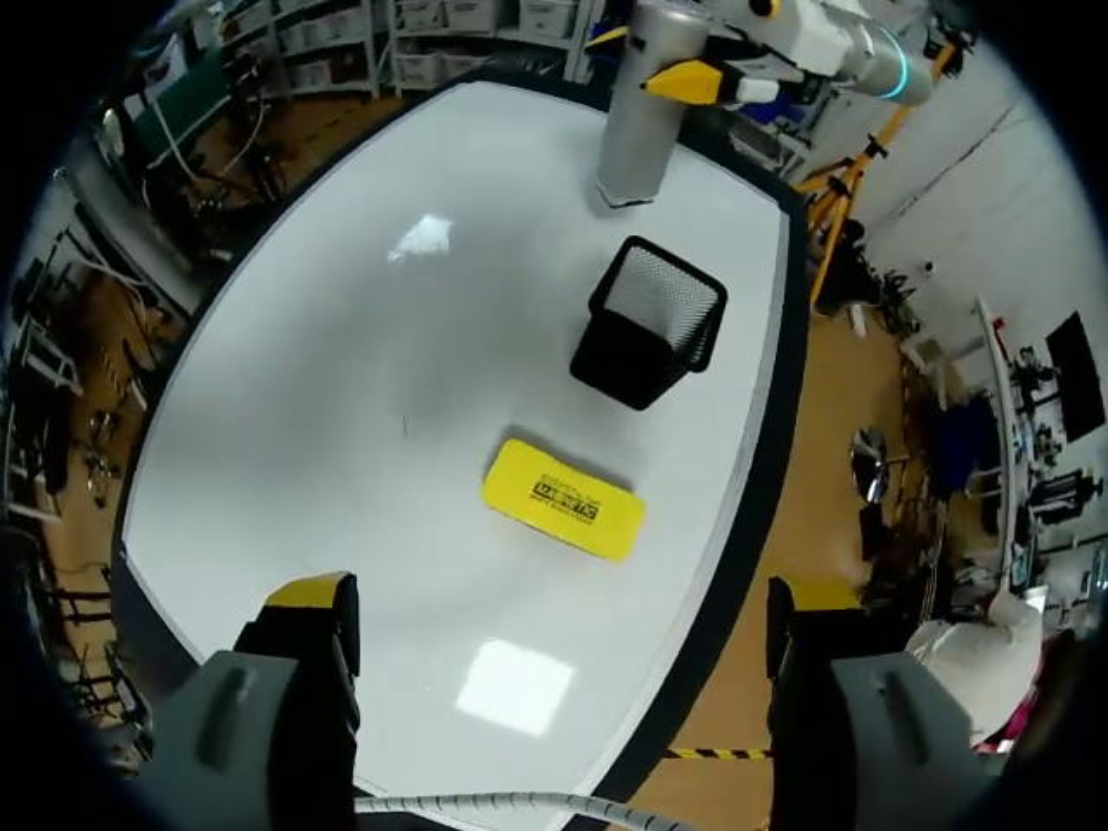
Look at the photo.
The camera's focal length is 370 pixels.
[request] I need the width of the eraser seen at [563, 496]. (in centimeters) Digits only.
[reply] 4.8
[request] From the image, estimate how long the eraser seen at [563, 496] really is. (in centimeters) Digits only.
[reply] 11.0
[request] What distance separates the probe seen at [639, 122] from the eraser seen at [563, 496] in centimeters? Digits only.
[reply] 27.0
